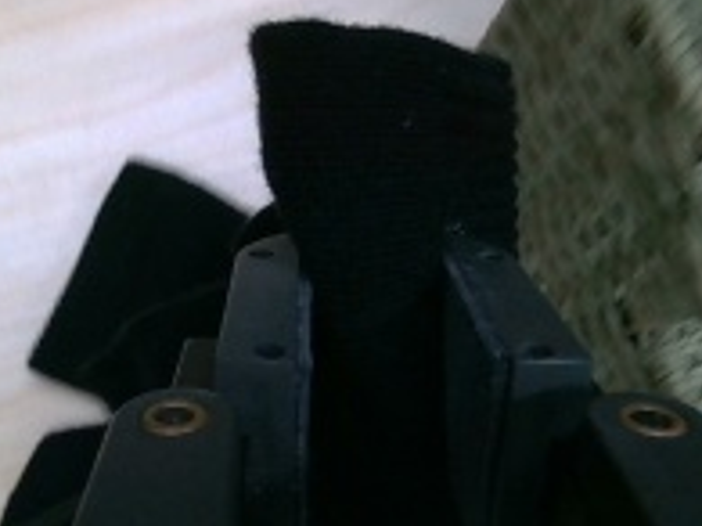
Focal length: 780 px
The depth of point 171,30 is two hundred sixty-six millimetres.
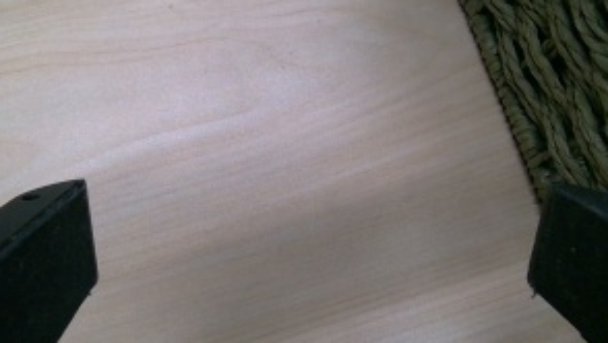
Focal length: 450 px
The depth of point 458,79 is one hundred sixty-two millimetres.
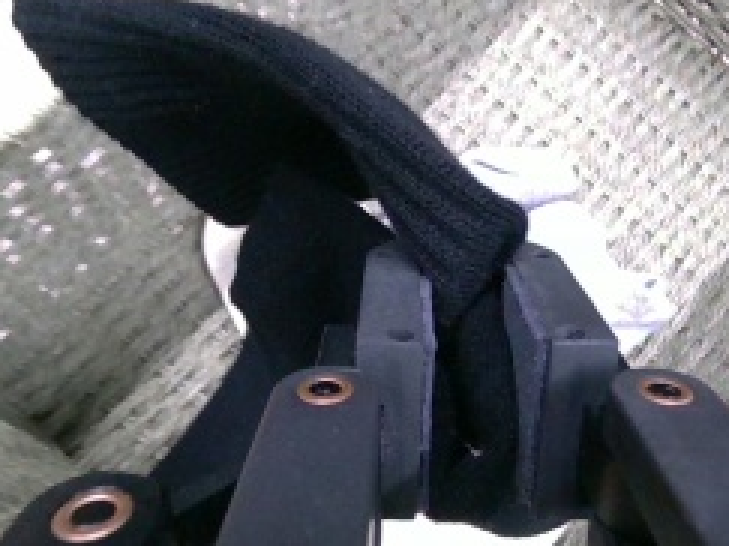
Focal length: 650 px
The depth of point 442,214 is one hundred one millimetres.
